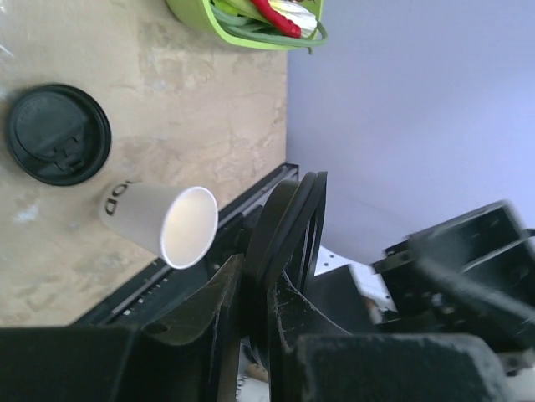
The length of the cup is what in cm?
12.6 centimetres
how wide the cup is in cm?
7.1 centimetres
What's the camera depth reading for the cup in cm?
36.7 centimetres
